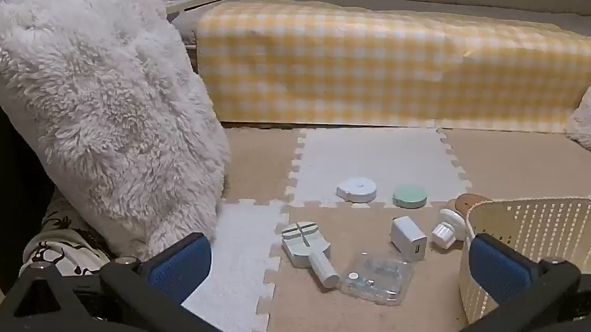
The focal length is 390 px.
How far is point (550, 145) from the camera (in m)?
0.761
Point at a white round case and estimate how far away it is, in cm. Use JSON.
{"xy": [356, 189], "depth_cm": 58.0}
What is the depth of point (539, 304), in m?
0.072
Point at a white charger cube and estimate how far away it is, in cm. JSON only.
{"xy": [409, 238], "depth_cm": 44.4}
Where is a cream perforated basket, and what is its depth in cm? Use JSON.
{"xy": [550, 244], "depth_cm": 40.9}
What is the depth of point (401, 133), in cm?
80.6
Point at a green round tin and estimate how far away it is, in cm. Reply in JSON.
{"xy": [409, 196], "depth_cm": 56.8}
